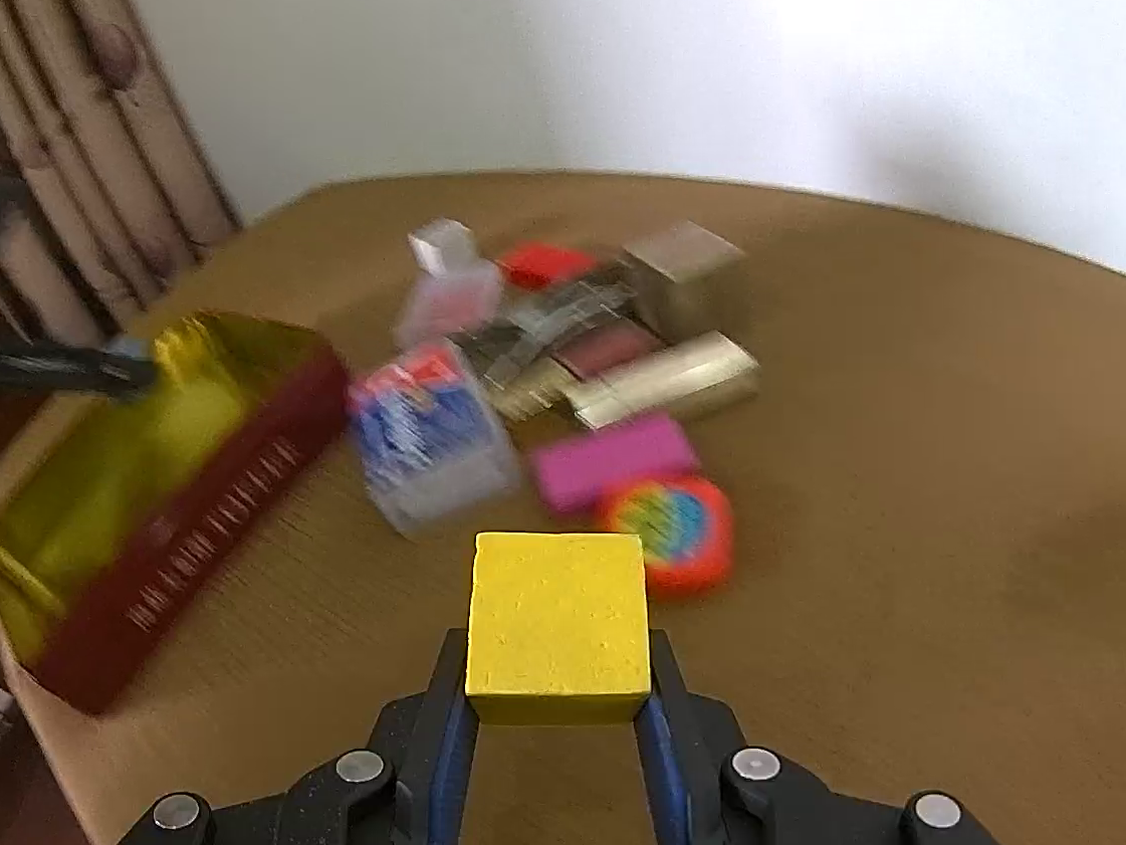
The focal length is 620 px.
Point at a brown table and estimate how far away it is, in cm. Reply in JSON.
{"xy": [1009, 614], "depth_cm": 20.7}
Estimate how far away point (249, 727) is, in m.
0.250
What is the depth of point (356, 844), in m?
0.066
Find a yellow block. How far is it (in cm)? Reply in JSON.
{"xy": [559, 614], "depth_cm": 10.6}
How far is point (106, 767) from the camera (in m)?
0.245
